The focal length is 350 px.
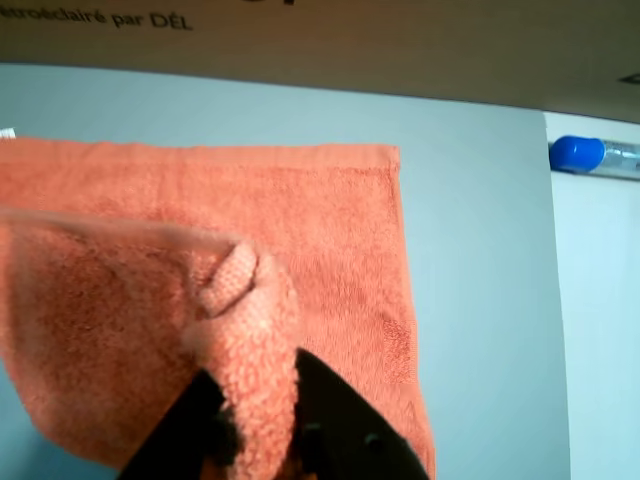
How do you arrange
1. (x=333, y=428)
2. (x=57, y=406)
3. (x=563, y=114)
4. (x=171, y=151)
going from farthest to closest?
1. (x=563, y=114)
2. (x=171, y=151)
3. (x=57, y=406)
4. (x=333, y=428)

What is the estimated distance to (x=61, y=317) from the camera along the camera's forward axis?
203 millimetres

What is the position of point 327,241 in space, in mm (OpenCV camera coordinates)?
(24, -15, 238)

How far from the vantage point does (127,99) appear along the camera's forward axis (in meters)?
0.241

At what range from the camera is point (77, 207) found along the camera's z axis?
21.9cm

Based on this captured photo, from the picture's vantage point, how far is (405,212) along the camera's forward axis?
25.7cm

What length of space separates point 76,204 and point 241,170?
4.19 inches

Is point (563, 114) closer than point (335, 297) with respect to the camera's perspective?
No

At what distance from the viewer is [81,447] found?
0.670ft

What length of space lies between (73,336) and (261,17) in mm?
210

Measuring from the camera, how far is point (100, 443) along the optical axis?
20.2 centimetres

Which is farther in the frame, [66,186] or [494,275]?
[494,275]

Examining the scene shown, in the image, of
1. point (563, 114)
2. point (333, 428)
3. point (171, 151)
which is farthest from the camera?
point (563, 114)

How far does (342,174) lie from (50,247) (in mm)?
191

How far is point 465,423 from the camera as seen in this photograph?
0.244m

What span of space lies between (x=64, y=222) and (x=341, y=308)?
6.98 inches

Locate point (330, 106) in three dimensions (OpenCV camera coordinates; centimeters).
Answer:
(2.9, -11.7, 26.0)

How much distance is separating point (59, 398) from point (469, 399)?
0.266 metres

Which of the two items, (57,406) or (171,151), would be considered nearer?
(57,406)

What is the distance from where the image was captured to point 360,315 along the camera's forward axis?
0.239m

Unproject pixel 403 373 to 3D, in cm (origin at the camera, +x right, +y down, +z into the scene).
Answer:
(7.7, 7.7, 24.1)

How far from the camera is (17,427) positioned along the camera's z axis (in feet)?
0.683

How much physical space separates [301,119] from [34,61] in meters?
0.185
